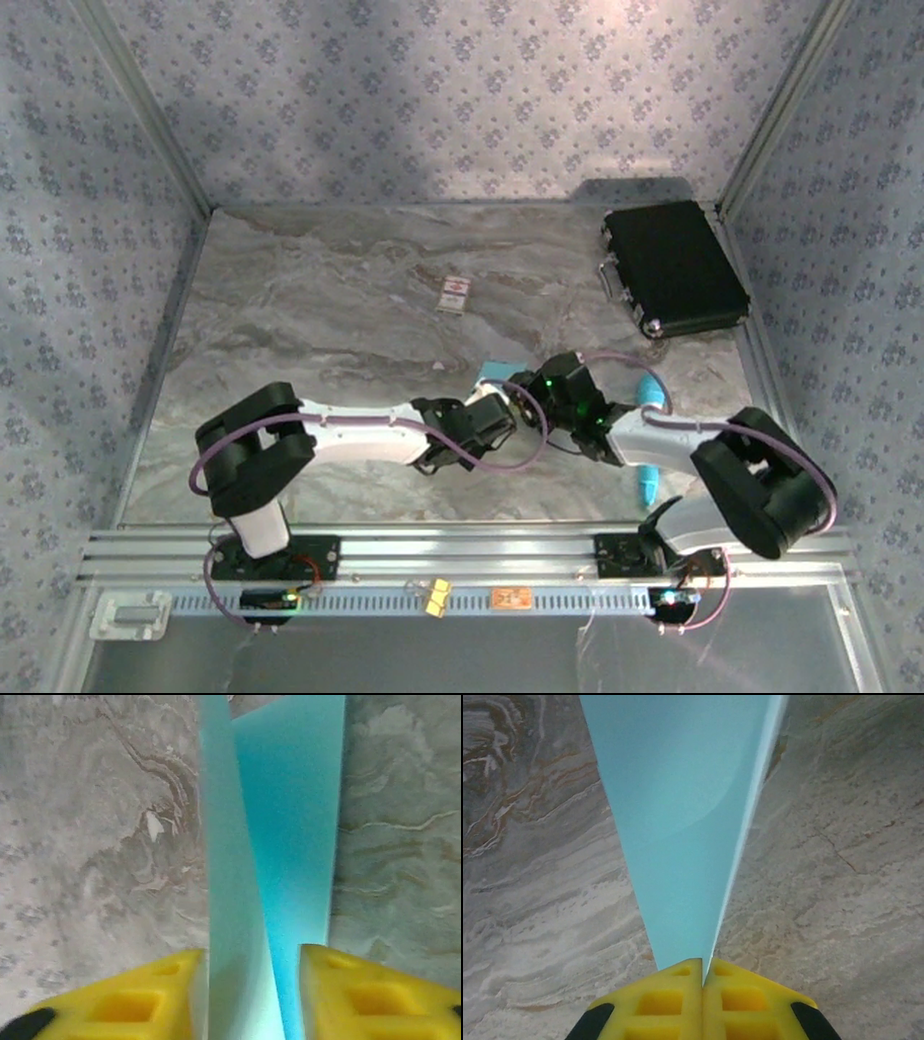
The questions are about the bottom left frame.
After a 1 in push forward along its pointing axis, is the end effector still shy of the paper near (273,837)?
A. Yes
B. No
A
